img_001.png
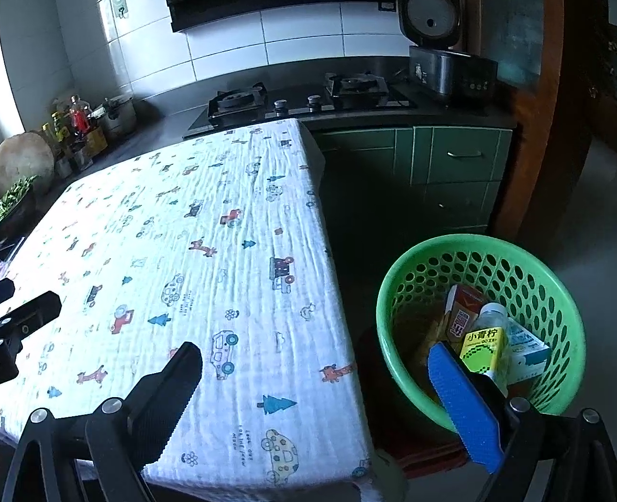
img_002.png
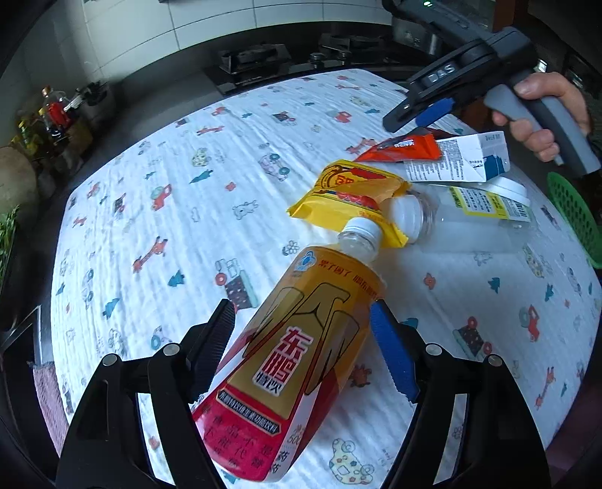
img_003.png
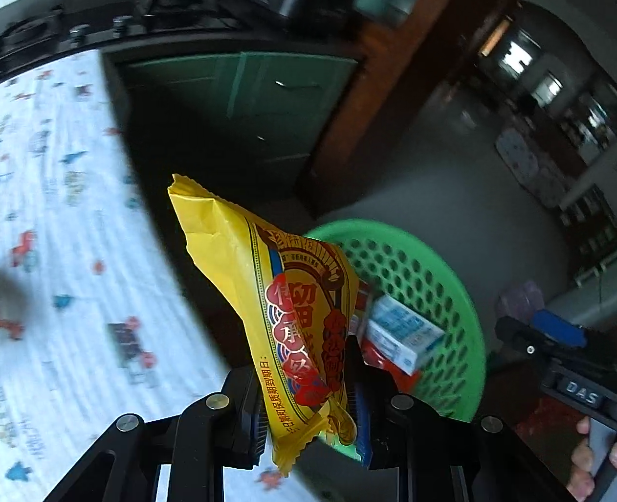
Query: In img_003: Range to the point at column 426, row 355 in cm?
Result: 34.3 cm
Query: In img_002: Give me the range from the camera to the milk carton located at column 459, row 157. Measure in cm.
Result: 15.7 cm
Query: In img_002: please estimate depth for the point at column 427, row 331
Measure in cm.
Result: 15.6 cm
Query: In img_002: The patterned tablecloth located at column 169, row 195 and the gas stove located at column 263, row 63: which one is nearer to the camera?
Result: The patterned tablecloth
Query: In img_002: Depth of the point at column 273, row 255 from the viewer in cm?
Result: 20.0 cm
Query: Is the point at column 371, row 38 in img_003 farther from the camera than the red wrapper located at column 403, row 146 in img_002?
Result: Yes
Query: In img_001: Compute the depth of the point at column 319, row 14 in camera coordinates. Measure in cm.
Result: 92.7 cm
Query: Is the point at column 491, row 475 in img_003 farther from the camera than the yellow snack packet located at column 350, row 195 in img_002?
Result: No
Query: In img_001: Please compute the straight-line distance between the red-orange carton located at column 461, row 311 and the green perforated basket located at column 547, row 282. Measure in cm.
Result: 13.1 cm
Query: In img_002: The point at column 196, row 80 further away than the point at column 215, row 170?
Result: Yes
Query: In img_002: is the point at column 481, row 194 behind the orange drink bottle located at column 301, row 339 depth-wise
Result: Yes
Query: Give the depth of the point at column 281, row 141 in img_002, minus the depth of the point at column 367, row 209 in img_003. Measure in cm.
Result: -122.8 cm
